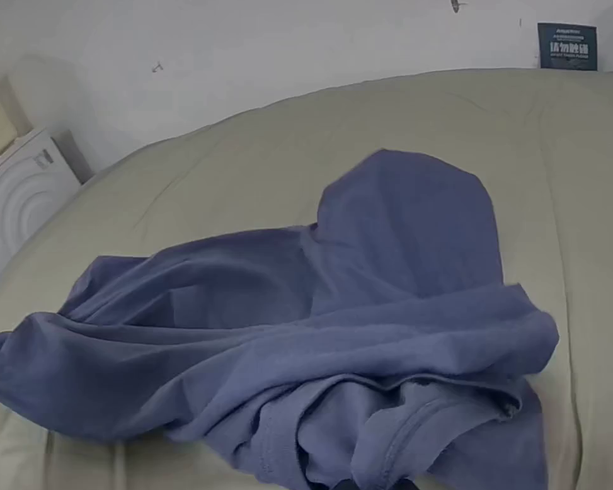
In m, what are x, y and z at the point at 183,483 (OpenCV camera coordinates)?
(-0.095, 0.158, 0.204)

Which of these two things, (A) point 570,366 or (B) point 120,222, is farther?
(B) point 120,222

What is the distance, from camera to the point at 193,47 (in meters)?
1.096

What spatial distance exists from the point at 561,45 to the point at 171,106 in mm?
1274

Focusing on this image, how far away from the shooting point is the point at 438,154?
1.410 ft

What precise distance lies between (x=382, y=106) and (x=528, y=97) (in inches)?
10.75

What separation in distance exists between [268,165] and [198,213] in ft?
0.450

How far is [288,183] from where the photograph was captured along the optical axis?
498 millimetres

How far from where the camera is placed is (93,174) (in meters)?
1.589

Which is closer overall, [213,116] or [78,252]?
[78,252]

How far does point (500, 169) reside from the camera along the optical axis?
362mm

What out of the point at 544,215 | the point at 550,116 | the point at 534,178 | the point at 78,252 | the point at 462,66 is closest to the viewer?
the point at 544,215

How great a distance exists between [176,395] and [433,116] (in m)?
0.540

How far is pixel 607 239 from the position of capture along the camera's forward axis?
0.234 m

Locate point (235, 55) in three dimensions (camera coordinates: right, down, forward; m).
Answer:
(-0.248, -0.624, 1.082)

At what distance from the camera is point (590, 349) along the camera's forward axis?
17.2cm

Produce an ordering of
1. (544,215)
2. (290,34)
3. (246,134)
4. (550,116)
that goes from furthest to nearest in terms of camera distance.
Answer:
(290,34) > (246,134) > (550,116) > (544,215)

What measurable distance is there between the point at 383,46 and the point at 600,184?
833mm

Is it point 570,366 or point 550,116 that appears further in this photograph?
point 550,116

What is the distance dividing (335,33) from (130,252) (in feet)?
2.733

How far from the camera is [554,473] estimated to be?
5.04 inches

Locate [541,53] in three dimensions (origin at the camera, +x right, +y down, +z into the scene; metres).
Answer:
(0.611, -0.592, 0.793)

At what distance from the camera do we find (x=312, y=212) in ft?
1.343
